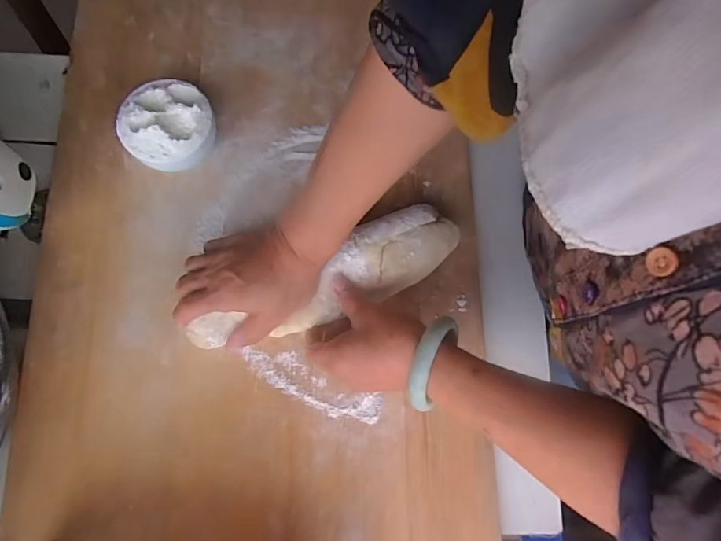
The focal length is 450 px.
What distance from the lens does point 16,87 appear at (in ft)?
1.65

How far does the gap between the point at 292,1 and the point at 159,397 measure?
458 millimetres

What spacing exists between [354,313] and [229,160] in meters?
0.23

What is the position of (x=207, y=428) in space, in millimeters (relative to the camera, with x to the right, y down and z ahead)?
(-147, 151, 429)

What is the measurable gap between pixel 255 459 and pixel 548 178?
37.5 cm

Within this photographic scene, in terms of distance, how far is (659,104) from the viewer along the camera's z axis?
0.13 m

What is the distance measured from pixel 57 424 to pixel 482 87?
0.47 m

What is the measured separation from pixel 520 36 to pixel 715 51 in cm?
9.9

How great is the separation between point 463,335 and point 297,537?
0.24 metres

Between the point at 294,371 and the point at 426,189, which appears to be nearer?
the point at 294,371

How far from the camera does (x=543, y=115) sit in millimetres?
169

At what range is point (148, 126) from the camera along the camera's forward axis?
0.43 meters

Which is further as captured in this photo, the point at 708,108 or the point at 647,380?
the point at 647,380

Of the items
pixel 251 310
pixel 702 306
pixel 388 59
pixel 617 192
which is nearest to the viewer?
pixel 617 192

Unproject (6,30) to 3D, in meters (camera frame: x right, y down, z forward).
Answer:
(-0.563, -0.383, 0.712)

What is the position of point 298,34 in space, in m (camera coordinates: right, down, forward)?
(-0.071, -0.270, 0.512)

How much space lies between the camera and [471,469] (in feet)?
1.41

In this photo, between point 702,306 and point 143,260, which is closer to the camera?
point 702,306

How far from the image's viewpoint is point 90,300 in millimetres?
447

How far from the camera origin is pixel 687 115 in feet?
0.40

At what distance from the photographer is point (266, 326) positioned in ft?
1.30

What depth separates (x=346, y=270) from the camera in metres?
0.41

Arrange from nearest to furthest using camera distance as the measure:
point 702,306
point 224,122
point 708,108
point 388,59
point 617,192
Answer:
point 708,108, point 617,192, point 702,306, point 388,59, point 224,122
